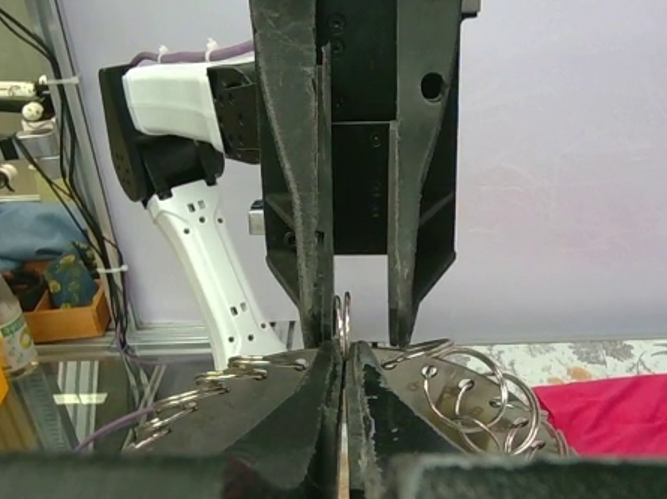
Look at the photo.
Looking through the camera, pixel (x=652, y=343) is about 81.2 cm away.
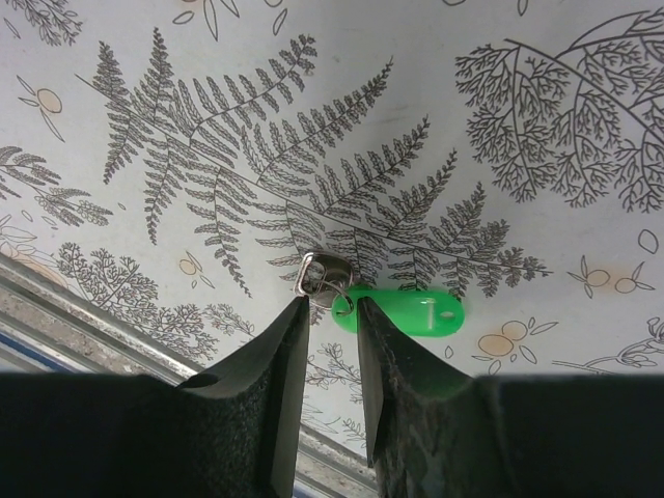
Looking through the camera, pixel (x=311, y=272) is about 15.3 cm away.
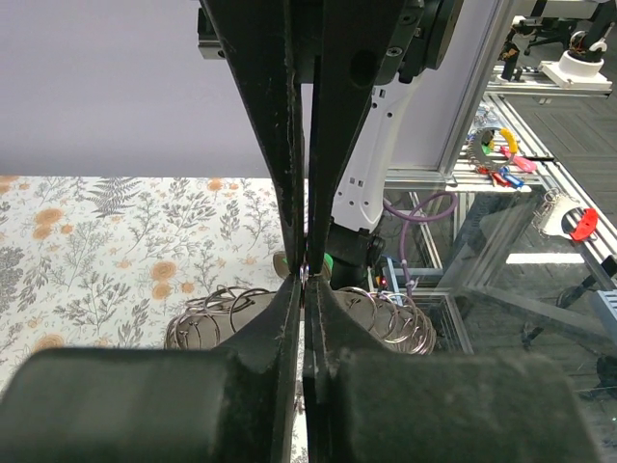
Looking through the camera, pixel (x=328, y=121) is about 10.5 cm away.
